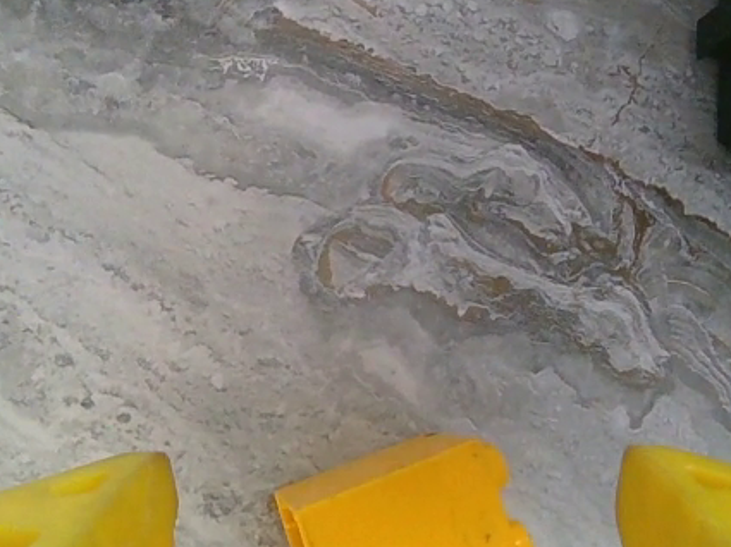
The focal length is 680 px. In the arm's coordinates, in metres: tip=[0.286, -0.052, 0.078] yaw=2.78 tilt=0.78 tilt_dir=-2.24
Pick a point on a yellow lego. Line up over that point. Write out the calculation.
Yellow lego: at (406, 539)
Where the gripper would land: (328, 471)
Error right in the image: about 0.013 m
Error up in the image: about -0.012 m
Image right, in the arm's axes = (cos(yaw), sin(yaw)) = (cos(2.78), sin(2.78)) = (-0.935, 0.354)
Image up, in the arm's axes = (-sin(yaw), cos(yaw)) = (-0.354, -0.935)
Move = error right * image right + error up * image up = 0.013 * (-0.935, 0.354) + (-0.012) * (-0.354, -0.935) = (-0.008, 0.016) m
Goal = tip + move = (0.286, -0.052) + (-0.008, 0.016) = (0.278, -0.036) m
Distance to move = sqrt((-0.008)^2 + 0.016^2) = 0.018 m
Lined up before moving (within 0.02 m)? 0.018 < 0.02, so yes
